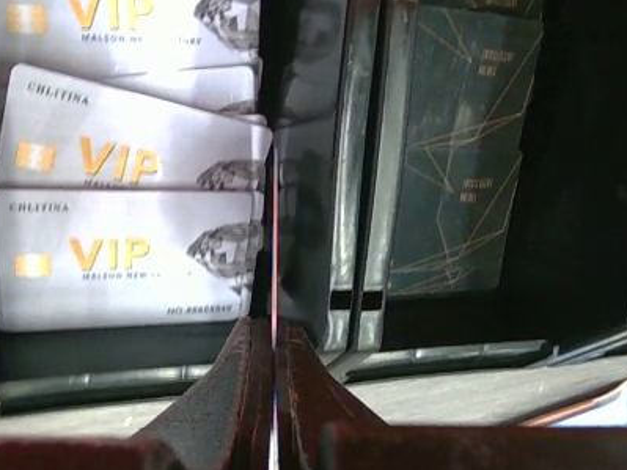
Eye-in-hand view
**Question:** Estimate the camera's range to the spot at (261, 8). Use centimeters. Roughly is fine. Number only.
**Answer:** 22

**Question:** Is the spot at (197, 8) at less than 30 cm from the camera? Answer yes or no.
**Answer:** yes

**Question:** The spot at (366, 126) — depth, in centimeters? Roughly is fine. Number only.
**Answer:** 17

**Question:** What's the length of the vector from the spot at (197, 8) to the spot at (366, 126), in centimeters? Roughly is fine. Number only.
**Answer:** 8

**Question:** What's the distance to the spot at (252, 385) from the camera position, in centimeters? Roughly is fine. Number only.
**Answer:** 10

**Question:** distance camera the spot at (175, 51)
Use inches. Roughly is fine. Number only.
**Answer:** 8

